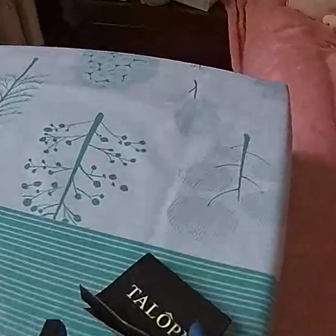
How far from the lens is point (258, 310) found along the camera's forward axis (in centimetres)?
18.6

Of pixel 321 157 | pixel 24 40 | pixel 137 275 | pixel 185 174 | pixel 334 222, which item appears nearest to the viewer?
pixel 137 275

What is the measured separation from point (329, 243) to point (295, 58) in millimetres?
392

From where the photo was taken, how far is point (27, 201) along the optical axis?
23.0 cm

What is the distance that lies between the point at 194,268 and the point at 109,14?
87.0 centimetres

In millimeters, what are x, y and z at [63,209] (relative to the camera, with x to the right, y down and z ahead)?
(-67, 26, 226)

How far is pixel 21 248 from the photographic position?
20.5 cm

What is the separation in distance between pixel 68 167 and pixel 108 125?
0.168 feet

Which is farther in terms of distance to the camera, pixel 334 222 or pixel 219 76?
pixel 334 222

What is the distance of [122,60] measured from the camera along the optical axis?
350 mm

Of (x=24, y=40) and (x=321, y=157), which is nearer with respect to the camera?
(x=321, y=157)

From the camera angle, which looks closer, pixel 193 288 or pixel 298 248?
pixel 193 288

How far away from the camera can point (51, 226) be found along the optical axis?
21.6 centimetres

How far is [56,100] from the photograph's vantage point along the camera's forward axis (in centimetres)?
30.5

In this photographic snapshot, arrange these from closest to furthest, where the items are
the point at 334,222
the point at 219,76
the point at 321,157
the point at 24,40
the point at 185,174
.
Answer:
the point at 185,174 < the point at 219,76 < the point at 334,222 < the point at 321,157 < the point at 24,40

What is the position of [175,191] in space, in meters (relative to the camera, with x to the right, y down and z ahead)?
(0.005, 0.015, 0.240)

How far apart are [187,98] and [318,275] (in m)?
0.223

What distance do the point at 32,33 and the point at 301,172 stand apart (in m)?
0.844

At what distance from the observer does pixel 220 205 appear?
0.768 feet

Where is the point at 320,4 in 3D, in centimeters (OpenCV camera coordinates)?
(37.9, -41.3, 77.3)

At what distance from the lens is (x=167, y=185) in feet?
0.799

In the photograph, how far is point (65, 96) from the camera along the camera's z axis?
30.9 centimetres

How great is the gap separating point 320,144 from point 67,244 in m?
0.395
